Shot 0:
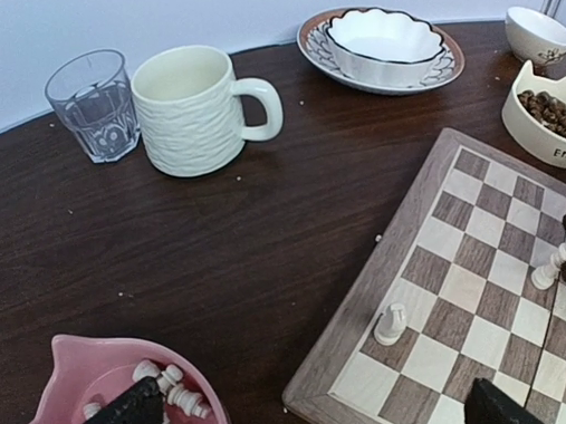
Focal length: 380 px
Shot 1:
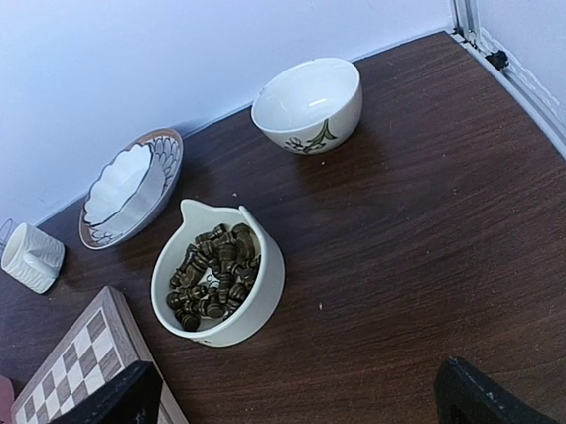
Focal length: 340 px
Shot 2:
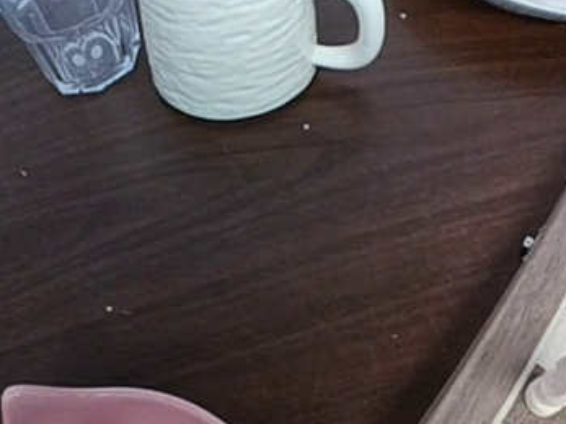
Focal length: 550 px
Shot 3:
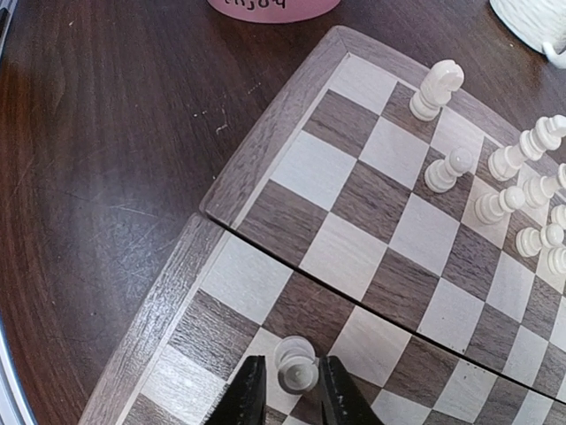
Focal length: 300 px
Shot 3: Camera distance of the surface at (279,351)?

11.2cm

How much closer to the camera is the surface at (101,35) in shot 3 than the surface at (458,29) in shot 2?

15.8cm

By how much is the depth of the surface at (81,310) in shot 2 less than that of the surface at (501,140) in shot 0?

10.7cm

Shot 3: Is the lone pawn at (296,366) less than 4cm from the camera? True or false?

false

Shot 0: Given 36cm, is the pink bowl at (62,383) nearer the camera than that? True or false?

true

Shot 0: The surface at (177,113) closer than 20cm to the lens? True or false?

false

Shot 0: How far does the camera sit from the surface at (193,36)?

45.3cm

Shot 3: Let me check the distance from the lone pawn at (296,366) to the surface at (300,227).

6.0cm

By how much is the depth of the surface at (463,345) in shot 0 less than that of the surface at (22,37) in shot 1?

14.0cm

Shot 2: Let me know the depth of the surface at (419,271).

25.6cm

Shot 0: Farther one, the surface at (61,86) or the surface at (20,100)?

the surface at (20,100)

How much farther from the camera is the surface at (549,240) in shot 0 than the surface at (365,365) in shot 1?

3.5cm

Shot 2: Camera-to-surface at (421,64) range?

33.3cm

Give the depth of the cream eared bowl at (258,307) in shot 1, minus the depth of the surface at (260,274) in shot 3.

13.7cm

